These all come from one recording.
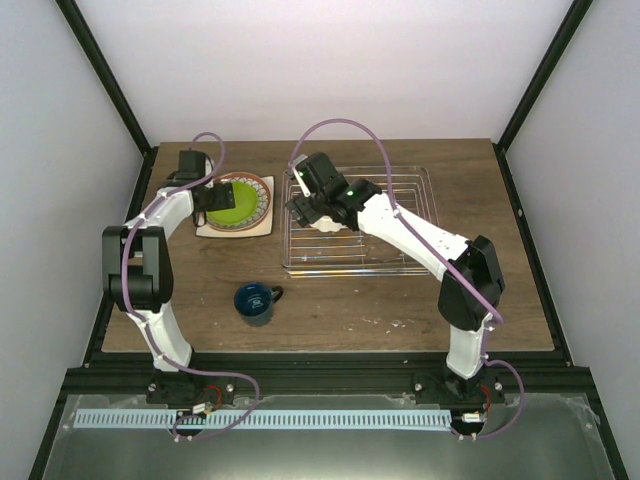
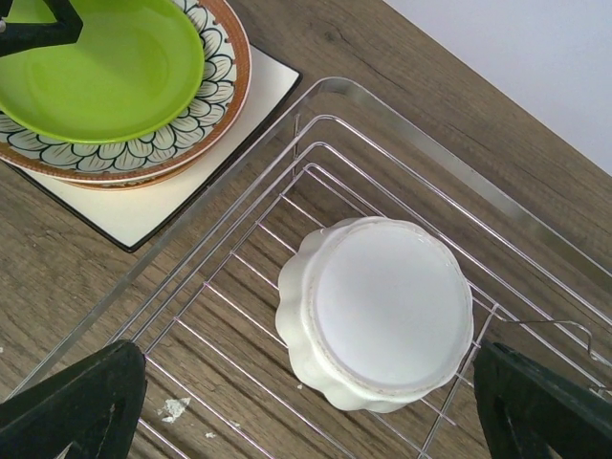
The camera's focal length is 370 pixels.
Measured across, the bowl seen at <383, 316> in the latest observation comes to 12.7 centimetres.
